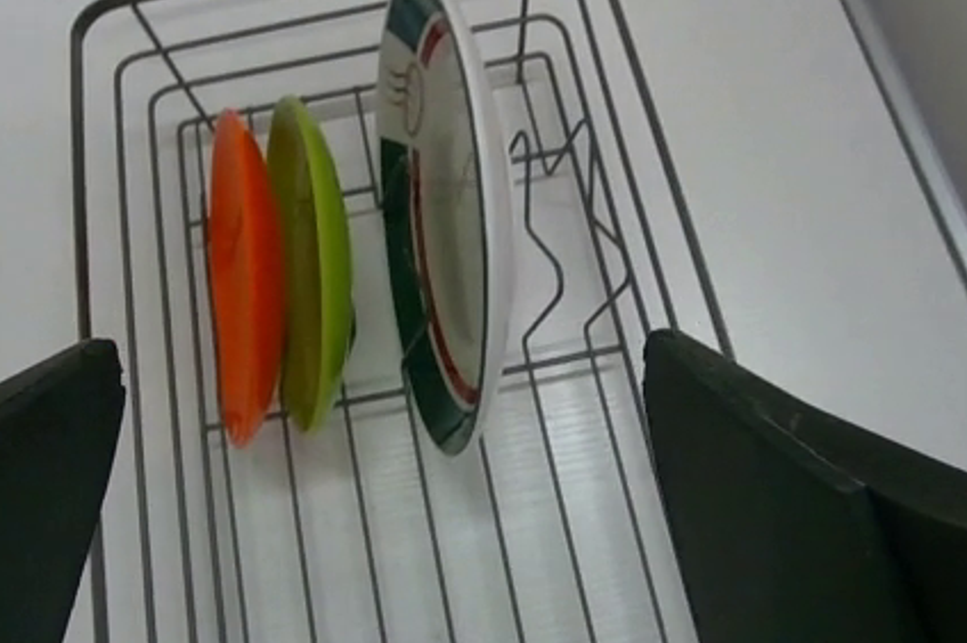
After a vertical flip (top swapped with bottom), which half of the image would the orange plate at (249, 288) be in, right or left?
Left.
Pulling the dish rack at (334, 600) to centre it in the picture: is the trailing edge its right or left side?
Left.
